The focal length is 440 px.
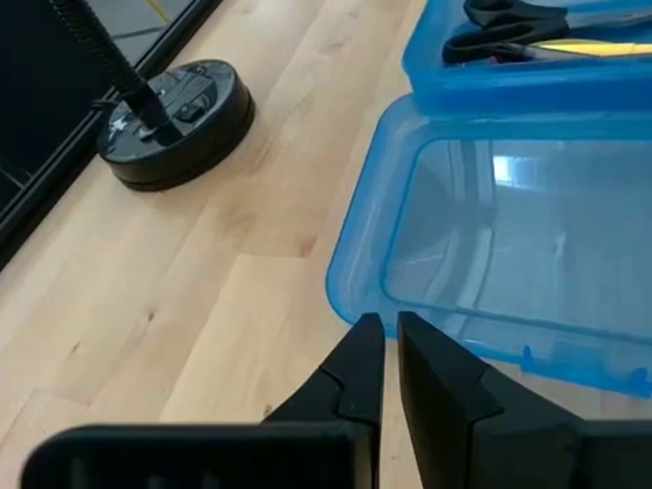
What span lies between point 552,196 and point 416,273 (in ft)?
0.255

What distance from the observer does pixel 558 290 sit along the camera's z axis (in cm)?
18.4

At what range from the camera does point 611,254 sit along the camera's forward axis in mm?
186

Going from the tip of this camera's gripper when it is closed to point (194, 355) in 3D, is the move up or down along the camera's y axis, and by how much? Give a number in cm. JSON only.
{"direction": "down", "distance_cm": 3.8}

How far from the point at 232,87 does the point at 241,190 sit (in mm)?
92

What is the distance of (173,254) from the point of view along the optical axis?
289mm

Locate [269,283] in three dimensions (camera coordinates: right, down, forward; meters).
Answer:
(-0.031, 0.022, 0.246)

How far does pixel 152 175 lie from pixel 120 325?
117 millimetres

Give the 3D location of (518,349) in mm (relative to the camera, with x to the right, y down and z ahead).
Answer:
(78, 43, 175)

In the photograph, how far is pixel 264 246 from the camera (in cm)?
26.5

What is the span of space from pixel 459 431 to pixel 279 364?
0.519 ft

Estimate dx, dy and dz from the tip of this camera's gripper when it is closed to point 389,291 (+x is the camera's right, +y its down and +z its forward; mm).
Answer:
(16, 2, 104)

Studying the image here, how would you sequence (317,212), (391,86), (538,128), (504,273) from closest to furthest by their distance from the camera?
(504,273) < (538,128) < (317,212) < (391,86)

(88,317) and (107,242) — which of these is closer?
(88,317)

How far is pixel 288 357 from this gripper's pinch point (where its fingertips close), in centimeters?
11.4

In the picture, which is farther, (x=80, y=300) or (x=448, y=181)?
(x=80, y=300)

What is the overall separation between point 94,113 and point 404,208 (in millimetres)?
339

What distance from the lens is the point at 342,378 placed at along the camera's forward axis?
7.1 cm

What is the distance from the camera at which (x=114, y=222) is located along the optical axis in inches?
13.16

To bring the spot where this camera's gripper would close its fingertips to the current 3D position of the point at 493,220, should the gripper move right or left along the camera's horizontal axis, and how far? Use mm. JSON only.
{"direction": "right", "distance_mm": 69}

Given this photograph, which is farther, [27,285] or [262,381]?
[27,285]

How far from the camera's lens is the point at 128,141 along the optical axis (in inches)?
13.36

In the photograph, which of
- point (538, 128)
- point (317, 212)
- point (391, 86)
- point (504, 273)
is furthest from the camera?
point (391, 86)

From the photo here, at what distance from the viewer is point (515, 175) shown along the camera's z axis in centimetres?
22.7

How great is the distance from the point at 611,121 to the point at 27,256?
1.322ft

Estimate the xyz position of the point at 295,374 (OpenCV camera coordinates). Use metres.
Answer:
(-0.014, 0.061, 0.207)

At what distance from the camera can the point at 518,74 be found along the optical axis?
0.732 feet
